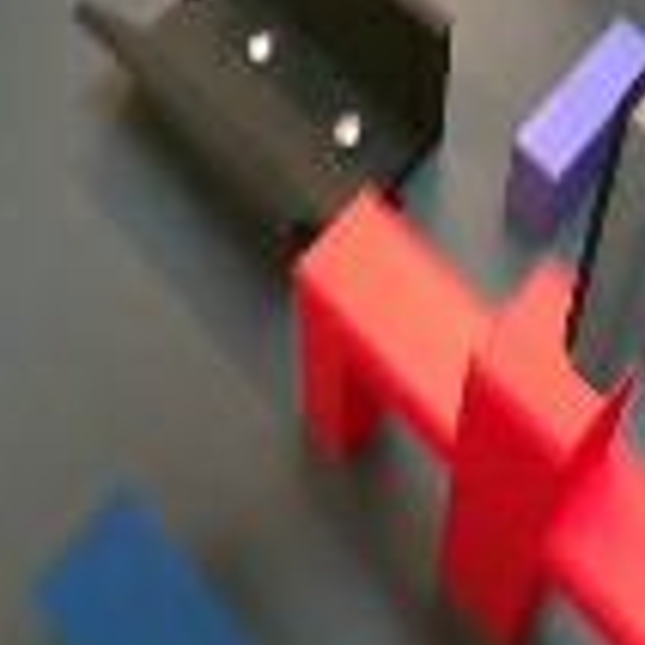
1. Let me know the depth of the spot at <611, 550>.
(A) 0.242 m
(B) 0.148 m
A
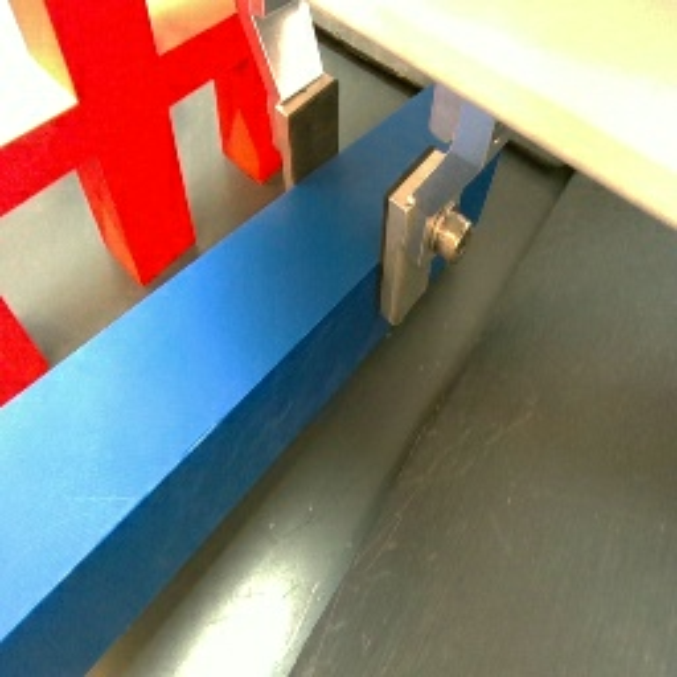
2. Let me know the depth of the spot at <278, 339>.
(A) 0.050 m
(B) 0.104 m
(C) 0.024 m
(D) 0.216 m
B
